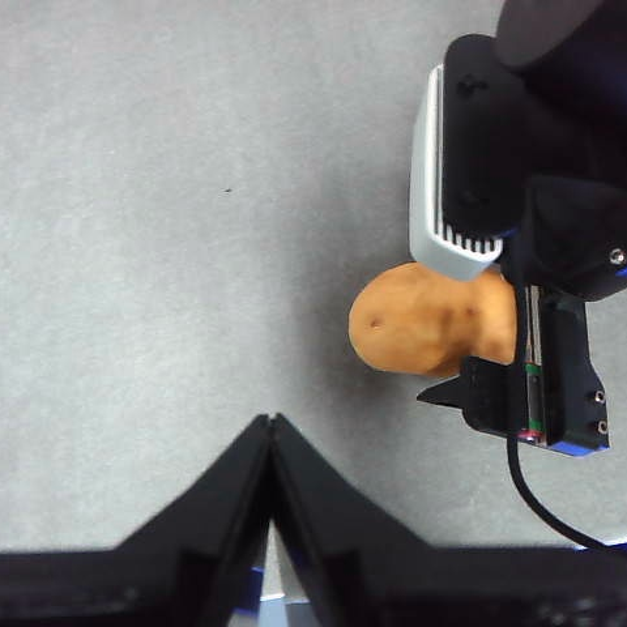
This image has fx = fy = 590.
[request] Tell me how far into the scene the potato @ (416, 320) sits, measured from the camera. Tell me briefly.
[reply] About 0.287 metres from the camera.
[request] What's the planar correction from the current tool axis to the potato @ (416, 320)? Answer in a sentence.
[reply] It's 0.070 metres right and 0.032 metres down.
